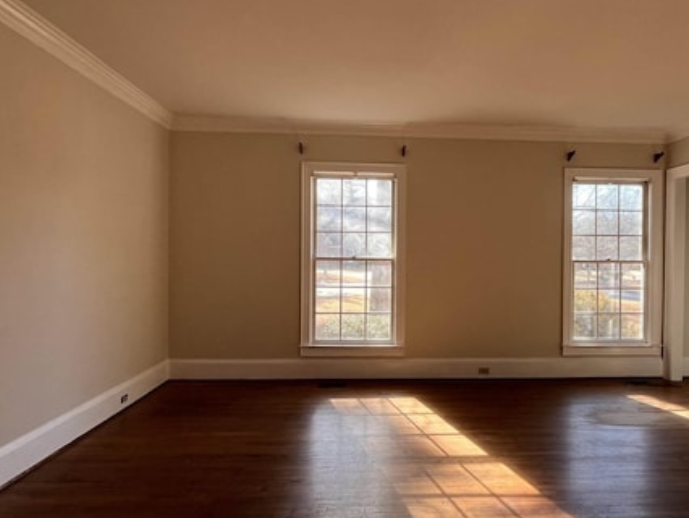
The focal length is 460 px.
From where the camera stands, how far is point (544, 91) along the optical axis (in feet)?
11.8

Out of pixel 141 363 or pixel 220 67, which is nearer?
pixel 220 67

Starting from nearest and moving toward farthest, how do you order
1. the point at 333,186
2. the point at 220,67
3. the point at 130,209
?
the point at 220,67, the point at 130,209, the point at 333,186

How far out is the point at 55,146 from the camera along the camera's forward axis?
315 centimetres

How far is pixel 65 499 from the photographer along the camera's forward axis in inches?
100

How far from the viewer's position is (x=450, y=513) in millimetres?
2227

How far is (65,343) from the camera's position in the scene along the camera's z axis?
3.25 meters

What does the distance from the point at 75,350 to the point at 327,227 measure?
96.8 inches

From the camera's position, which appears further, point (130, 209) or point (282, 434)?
point (130, 209)

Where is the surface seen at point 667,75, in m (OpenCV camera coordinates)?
(2.39, -1.36, 3.17)

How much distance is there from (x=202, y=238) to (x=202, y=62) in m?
1.92

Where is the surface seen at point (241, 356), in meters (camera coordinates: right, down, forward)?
(-1.03, 1.00, 4.82)

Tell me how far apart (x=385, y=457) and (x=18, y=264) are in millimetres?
2449

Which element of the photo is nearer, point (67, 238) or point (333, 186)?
point (67, 238)

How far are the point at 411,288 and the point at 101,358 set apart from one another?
9.20 ft

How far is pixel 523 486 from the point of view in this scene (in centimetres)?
247

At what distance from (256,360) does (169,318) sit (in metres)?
0.97

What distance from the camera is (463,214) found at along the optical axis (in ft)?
15.6

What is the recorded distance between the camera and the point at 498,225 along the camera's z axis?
4.74 m

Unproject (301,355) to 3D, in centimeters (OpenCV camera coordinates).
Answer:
(-42, 100, 480)

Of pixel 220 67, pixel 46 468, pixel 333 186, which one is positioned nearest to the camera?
pixel 46 468

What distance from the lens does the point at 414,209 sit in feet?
15.6

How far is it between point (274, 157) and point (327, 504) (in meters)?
3.41
